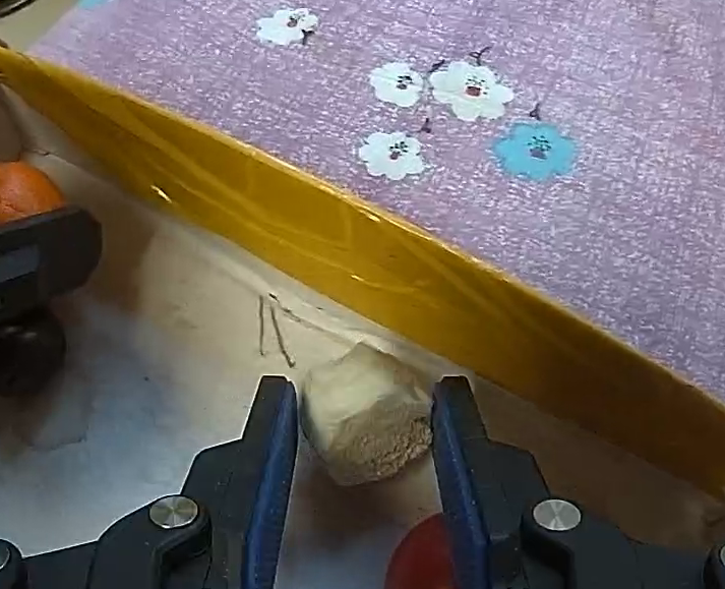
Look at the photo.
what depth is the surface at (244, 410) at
about 13.9 centimeters
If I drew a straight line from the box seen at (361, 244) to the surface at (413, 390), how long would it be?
about 3.0 centimeters
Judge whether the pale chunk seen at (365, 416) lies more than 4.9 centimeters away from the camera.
yes
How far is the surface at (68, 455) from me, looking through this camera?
about 13.6 centimeters
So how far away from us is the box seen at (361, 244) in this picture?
about 12.1 centimeters
